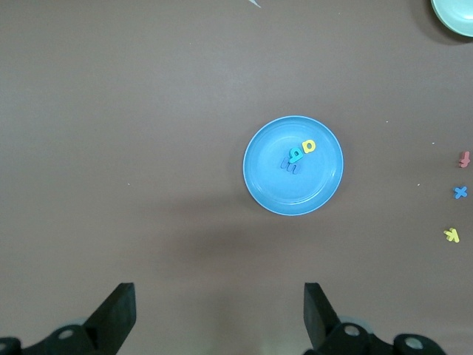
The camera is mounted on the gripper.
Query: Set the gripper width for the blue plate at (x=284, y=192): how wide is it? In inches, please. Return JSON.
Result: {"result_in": 7.8}
